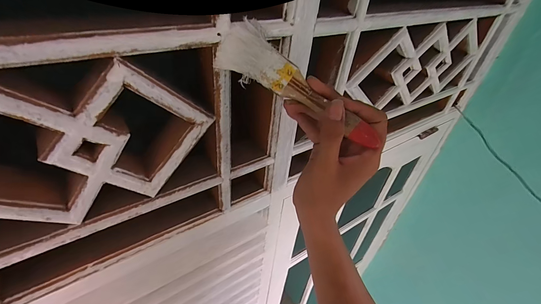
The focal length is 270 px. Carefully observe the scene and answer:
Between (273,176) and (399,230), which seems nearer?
(273,176)

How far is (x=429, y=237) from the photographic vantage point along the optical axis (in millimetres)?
1112

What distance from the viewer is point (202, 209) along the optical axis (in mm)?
408

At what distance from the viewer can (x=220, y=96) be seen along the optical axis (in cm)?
27.8

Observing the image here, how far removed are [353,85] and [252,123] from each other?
0.545 ft

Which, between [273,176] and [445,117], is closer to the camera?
[273,176]

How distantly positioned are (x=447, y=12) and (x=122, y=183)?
0.544m

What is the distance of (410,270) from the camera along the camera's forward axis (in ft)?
4.013

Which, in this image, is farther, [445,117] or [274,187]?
[445,117]

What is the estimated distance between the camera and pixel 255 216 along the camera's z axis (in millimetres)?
460

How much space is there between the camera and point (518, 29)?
0.636 metres

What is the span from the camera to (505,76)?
0.694 m

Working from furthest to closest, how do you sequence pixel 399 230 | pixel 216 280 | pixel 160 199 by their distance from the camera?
1. pixel 399 230
2. pixel 216 280
3. pixel 160 199

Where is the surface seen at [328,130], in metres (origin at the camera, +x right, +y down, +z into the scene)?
(0.052, -0.020, 0.238)

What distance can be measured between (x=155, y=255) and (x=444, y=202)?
101.5 cm

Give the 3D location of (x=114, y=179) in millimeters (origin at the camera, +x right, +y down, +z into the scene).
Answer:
(-153, 27, 260)

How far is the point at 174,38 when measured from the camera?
0.721ft

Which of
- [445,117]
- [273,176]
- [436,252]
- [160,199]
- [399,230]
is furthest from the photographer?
[399,230]

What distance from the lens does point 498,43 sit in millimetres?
664

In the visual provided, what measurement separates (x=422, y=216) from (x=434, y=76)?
0.761 m

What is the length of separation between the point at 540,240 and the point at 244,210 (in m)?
0.835

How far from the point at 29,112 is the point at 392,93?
0.505 meters

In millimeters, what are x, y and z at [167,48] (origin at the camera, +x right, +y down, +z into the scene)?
(-86, -87, 223)
